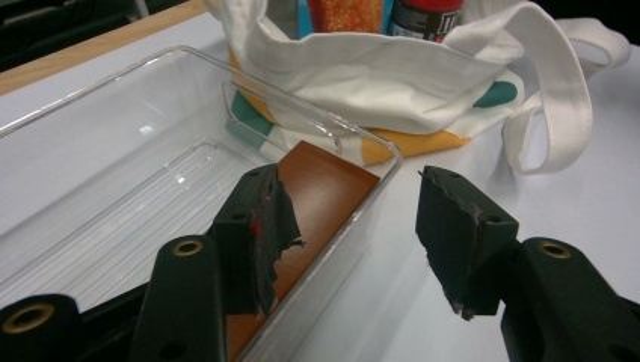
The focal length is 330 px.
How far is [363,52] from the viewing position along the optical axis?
0.615 ft

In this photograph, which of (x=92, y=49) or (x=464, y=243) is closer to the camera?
(x=464, y=243)

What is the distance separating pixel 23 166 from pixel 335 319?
24.0 cm

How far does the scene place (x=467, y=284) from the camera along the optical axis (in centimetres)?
7.4

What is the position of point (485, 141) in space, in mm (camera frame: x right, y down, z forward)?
(137, -34, 271)

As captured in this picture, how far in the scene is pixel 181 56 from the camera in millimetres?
201

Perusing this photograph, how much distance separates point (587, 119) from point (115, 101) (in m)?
0.284

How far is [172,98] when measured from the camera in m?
0.237

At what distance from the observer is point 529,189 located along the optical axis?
0.240 metres

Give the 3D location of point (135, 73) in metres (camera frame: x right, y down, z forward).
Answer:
(-0.108, -0.063, 0.190)

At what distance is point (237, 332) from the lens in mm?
112

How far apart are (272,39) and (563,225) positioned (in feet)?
0.731

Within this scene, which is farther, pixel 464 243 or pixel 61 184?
pixel 61 184

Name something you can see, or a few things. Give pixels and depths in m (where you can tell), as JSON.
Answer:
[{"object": "clear plastic tray", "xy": [302, 106]}, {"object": "flat brown bar", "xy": [325, 189], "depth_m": 0.155}]

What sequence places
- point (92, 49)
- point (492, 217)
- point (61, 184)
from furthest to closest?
point (92, 49), point (61, 184), point (492, 217)

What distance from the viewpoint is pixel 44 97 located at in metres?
0.284

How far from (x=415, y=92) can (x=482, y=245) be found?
16.3cm

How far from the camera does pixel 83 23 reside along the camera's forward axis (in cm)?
162.1
